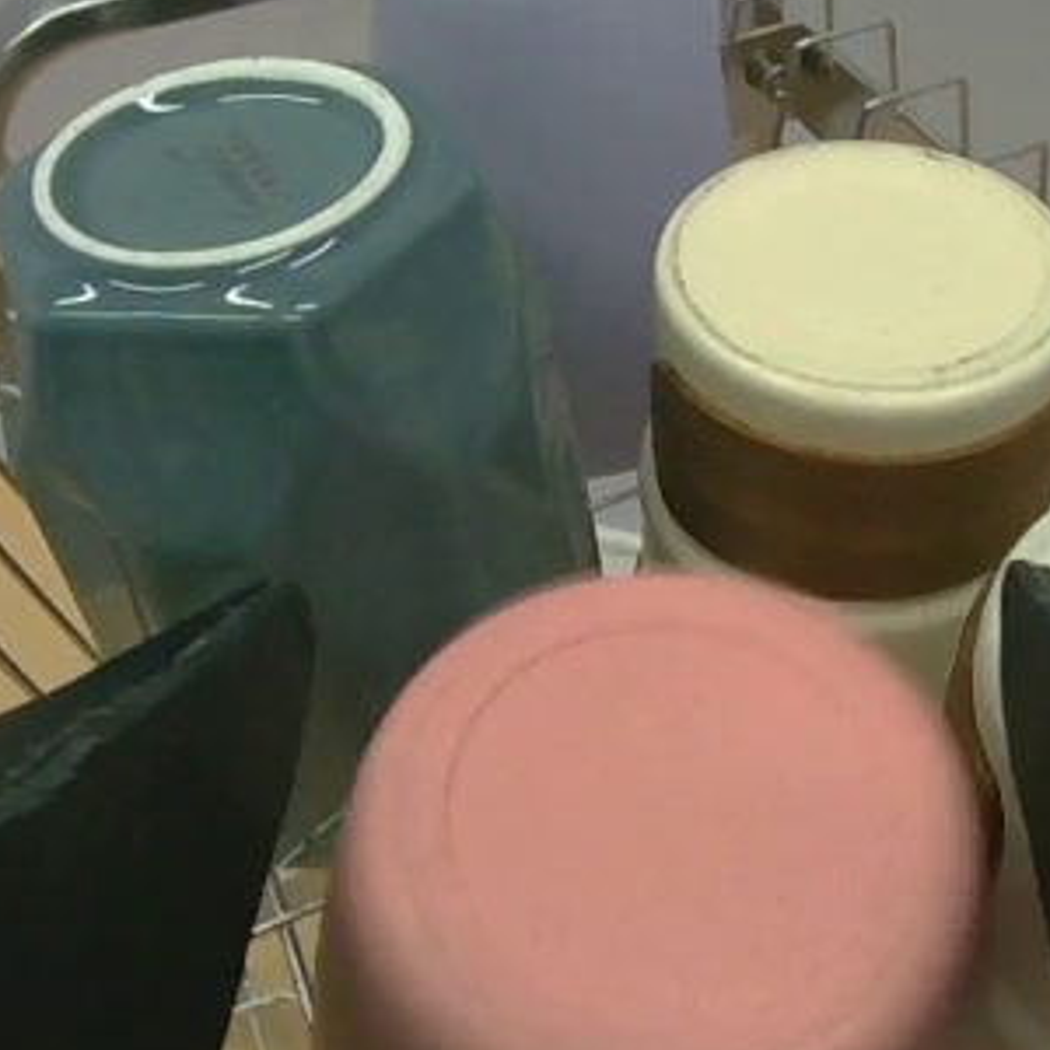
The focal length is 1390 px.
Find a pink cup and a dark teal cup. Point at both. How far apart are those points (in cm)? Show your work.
Pink cup: pixel (645, 964), depth ≈ 9.9 cm
Dark teal cup: pixel (257, 351), depth ≈ 15.5 cm
Gap in the image plane ≈ 6.6 cm
Depth gap = 15.5 − 9.9 = 5.6 cm
Straight-line distance = √(gap in the image plane² + depth gap²) = √(6.6² + 5.6²) = 8.7 cm
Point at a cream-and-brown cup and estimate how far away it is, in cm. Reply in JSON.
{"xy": [869, 369], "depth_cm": 18.3}
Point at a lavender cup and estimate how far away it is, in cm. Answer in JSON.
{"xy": [558, 33], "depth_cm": 22.3}
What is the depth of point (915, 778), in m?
0.112
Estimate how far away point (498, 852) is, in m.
0.105
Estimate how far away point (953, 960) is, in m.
0.104
